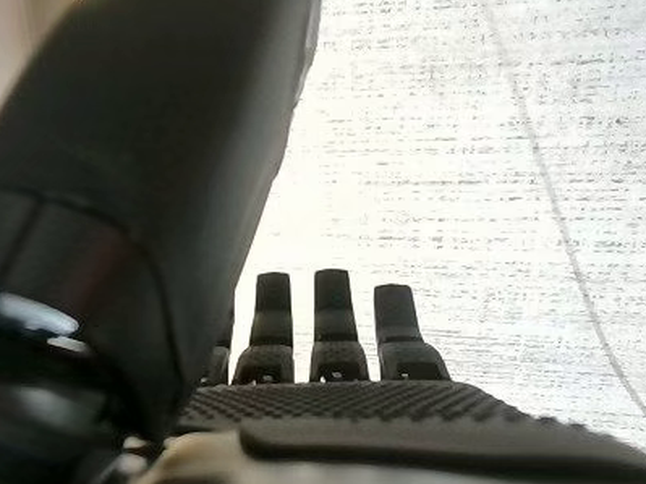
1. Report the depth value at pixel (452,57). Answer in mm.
~543 millimeters
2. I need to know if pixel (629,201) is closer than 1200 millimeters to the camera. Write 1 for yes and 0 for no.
1
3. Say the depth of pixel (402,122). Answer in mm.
~569 millimeters
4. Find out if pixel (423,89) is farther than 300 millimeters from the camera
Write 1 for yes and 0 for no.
1
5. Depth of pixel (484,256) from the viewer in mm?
~608 millimeters
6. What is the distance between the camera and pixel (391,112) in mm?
~568 millimeters
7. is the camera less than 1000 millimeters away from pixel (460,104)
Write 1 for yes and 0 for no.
1
